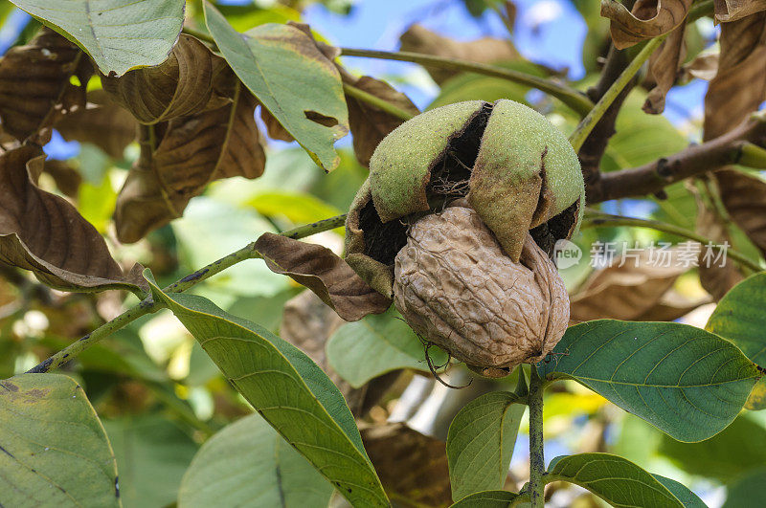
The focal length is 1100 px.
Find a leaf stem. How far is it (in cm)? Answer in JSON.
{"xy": [173, 289], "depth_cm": 26.0}
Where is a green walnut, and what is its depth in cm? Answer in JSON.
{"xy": [468, 172], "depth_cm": 26.2}
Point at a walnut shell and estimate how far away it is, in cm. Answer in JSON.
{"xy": [478, 293], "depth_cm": 23.6}
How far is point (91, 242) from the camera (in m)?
0.291
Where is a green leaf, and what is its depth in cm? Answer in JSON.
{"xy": [659, 373], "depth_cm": 25.7}
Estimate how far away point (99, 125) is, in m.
0.411
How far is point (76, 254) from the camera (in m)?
0.290
